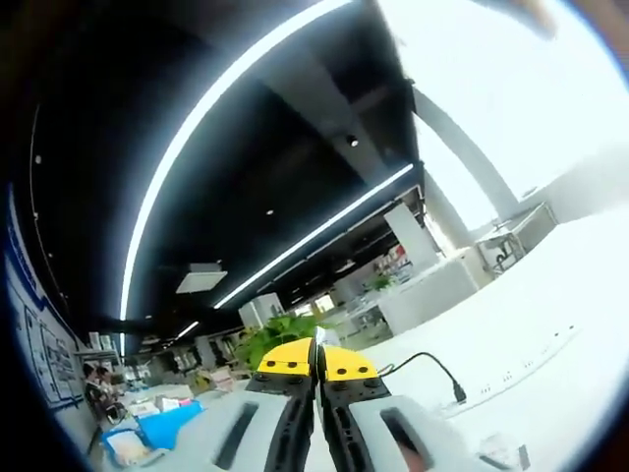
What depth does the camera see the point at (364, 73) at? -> about 1.65 meters
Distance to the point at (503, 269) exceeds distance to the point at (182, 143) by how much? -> about 0.36 meters
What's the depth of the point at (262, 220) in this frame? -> about 3.20 meters
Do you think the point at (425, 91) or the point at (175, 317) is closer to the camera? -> the point at (425, 91)
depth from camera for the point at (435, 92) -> about 1.55 meters
